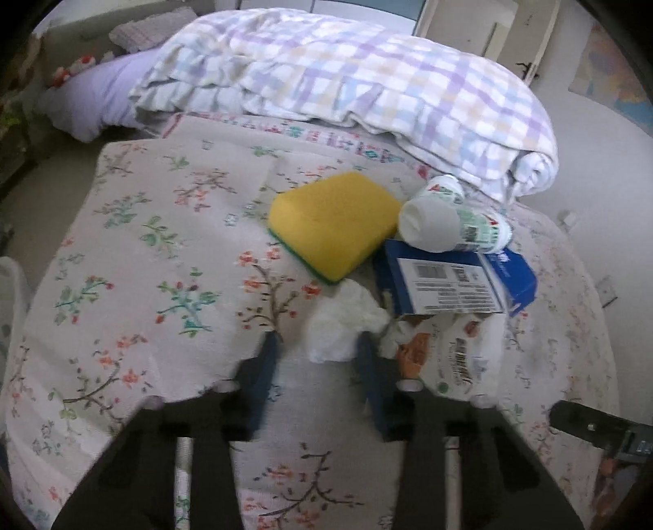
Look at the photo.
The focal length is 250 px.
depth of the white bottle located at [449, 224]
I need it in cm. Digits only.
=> 13.3
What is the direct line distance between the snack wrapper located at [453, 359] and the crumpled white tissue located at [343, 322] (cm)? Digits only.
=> 8.0
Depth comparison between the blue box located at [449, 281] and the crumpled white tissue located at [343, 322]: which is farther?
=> blue box
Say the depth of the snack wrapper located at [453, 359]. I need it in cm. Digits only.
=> 13.5
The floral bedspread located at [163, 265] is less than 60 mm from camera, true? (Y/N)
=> N.
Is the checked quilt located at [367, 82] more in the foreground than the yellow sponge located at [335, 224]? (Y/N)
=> N.
